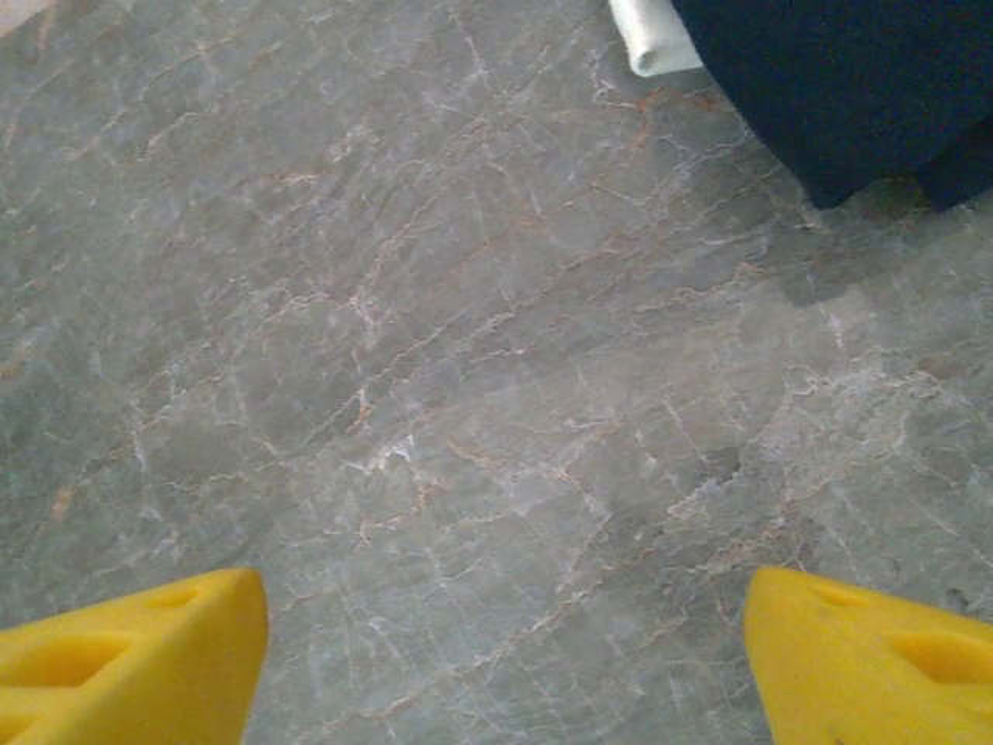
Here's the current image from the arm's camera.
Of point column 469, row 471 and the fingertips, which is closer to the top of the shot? point column 469, row 471
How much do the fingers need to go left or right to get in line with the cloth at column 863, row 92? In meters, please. 0.091 meters right
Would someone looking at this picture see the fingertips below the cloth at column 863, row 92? yes
